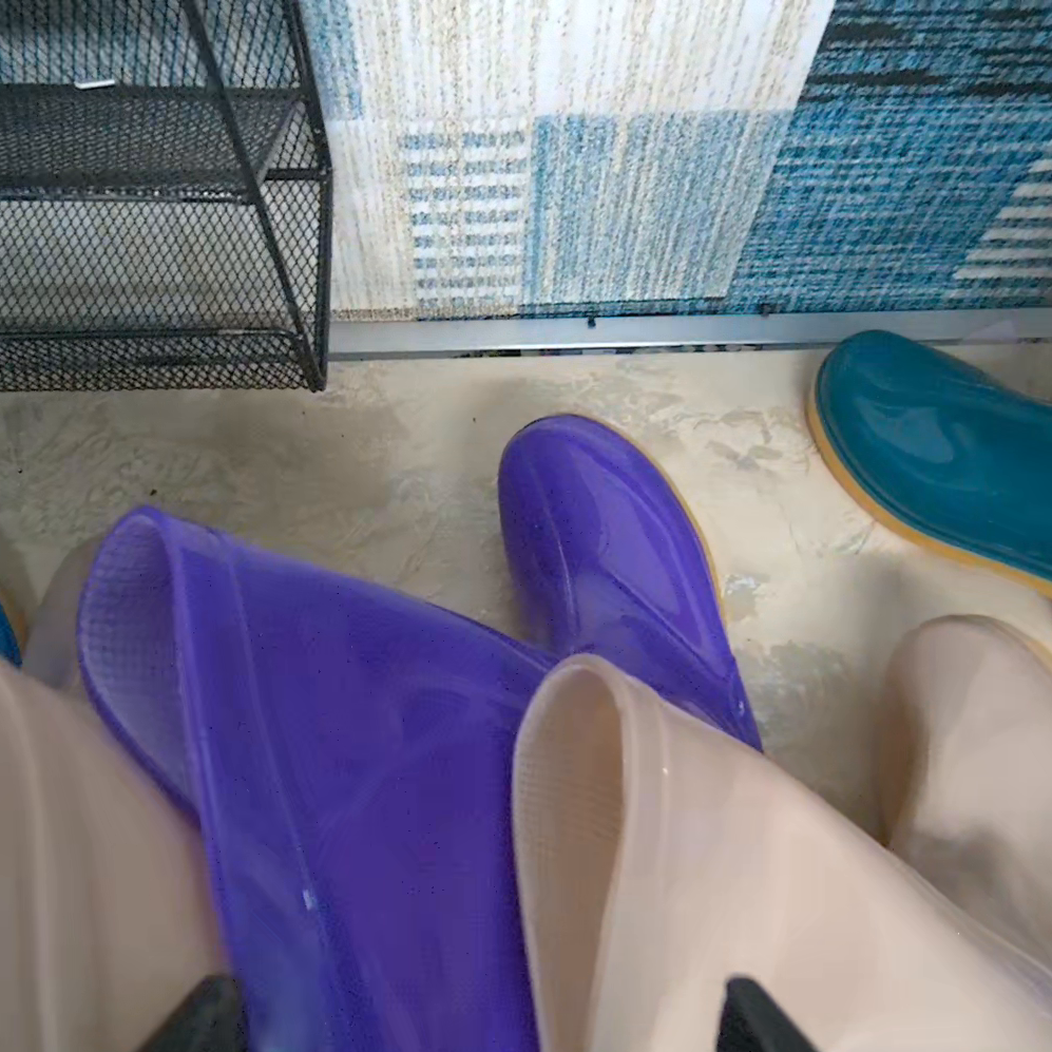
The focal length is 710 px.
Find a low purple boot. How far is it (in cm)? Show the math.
Position in the image: (615, 577)
Edges: (529, 616), (712, 565)
Apparent size = √((712 - 529)² + (616 - 565)²) = 190 px
True size ≈ 8.2 cm
Distance = focal length · true size / apparent size = 710 · 8.2 / 190 = 30.6 cm
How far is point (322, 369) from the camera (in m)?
0.329
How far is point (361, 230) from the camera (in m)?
0.403
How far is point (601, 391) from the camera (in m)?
0.418
